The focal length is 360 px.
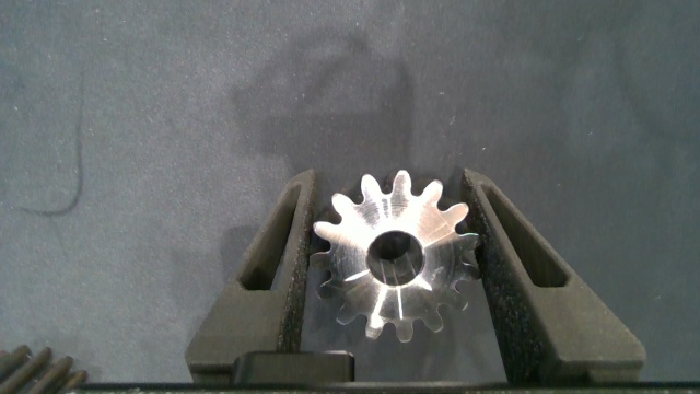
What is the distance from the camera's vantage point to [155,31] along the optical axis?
11.5 centimetres

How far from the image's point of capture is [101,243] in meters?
0.131

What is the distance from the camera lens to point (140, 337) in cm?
14.2

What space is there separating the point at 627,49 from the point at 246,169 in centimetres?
14.3

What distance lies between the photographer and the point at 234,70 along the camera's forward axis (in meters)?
0.120

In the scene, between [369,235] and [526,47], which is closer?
[369,235]

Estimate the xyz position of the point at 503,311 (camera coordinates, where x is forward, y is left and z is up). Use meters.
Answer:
(0.085, -0.036, -0.027)

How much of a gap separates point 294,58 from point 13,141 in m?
0.100

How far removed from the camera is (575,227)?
0.141 meters

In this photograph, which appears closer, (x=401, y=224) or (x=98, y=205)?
(x=401, y=224)

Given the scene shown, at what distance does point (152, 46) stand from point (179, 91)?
0.052ft

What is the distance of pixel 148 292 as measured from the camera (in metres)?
0.138

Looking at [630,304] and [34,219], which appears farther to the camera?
[630,304]

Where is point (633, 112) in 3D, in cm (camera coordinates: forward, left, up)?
(13.2, -10.4, 3.2)

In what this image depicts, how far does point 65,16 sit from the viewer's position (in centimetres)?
11.2

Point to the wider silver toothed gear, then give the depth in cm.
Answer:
[395, 254], 11.5 cm

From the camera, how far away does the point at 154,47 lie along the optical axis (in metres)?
0.117

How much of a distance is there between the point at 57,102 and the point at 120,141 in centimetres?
2.3
